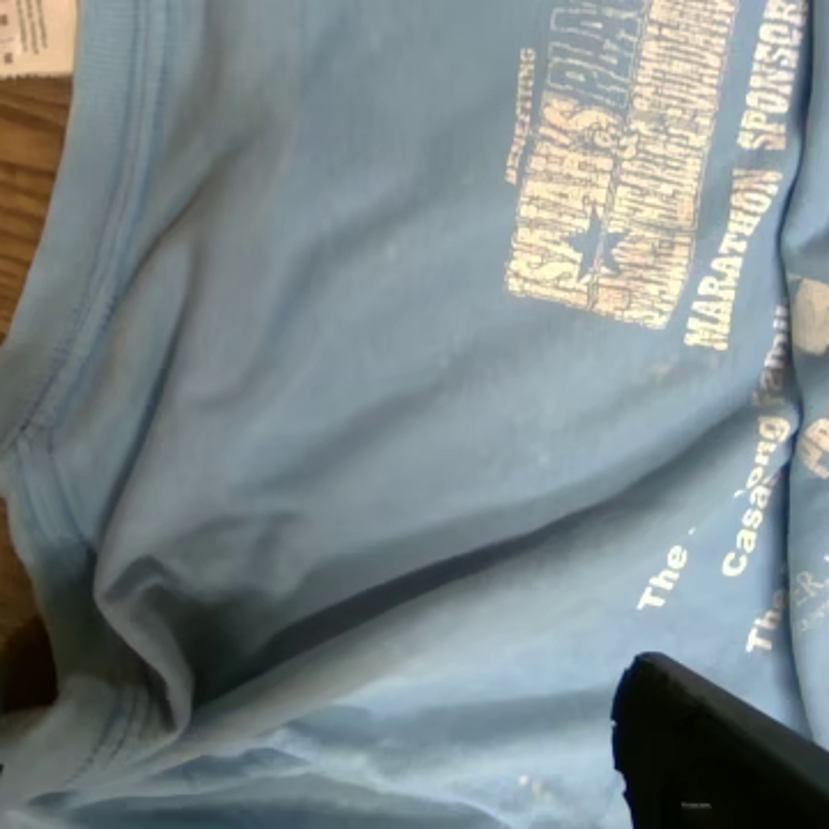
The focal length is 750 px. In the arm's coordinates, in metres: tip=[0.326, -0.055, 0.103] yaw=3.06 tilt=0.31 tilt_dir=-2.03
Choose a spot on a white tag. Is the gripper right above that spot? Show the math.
White tag: at (31, 47)
Where the gripper would land: (262, 473)
Offset right in the picture ≈ -0.056 m
Offset up in the picture ≈ 0.108 m
Picture right, in the arm's axes = (cos(yaw), sin(yaw)) = (cos(3.06), sin(3.06)) = (-0.997, 0.082)
Picture up, in the arm's axes = (-sin(yaw), cos(yaw)) = (-0.082, -0.997)
Move = offset right × picture right + offset up × picture up = -0.056 × (-0.997, 0.082) + 0.108 × (-0.082, -0.997) = (0.047, -0.112) m
New position = tip + move = (0.326, -0.055) + (0.047, -0.112) = (0.373, -0.167) m
Length of the move = √(0.047² + (-0.112)²) = 0.121 m
Lined up (within 0.02 m)? 0.121 ≥ 0.02, so no
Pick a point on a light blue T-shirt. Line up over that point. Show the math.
Light blue T-shirt: at (512, 381)
Where the gripper would land: (262, 473)
Offset right in the picture ≈ 0.069 m
Offset up in the picture ≈ 0.025 m
Picture right, in the arm's axes = (cos(yaw), sin(yaw)) = (cos(3.06), sin(3.06)) = (-0.997, 0.082)
Picture up, in the arm's axes = (-sin(yaw), cos(yaw)) = (-0.082, -0.997)
Move = offset right × picture right + offset up × picture up = 0.069 × (-0.997, 0.082) + 0.025 × (-0.082, -0.997) = (-0.071, -0.019) m
New position = tip + move = (0.326, -0.055) + (-0.071, -0.019) = (0.255, -0.074) m
Length of the move = √((-0.071)² + (-0.019)²) = 0.073 m
Lined up already (within 0.02 m)? 0.073 ≥ 0.02, so no
